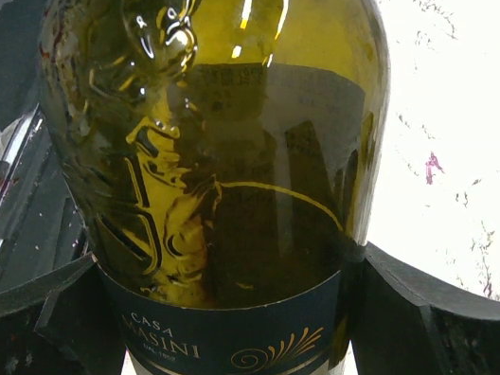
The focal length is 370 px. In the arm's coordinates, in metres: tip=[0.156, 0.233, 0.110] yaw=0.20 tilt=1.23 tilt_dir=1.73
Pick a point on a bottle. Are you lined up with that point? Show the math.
Bottle: pixel (214, 89)
Spot straight below the gripper: (242, 237)
Error right in the picture ≈ -0.008 m
Error up in the picture ≈ 0.002 m
Picture right, in the arm's axes = (cos(yaw), sin(yaw)) = (cos(0.20), sin(0.20)) = (0.980, 0.199)
Picture up, in the arm's axes = (-sin(yaw), cos(yaw)) = (-0.199, 0.980)
Move = error right · picture right + error up · picture up = -0.008 · (0.980, 0.199) + 0.002 · (-0.199, 0.980) = (-0.008, 0.000) m
Goal = tip + move = (0.156, 0.233) + (-0.008, 0.000) = (0.148, 0.233) m
Distance to move = √((-0.008)² + 0.000²) = 0.008 m
Lined up (within 0.02 m)? 0.008 < 0.02, so yes
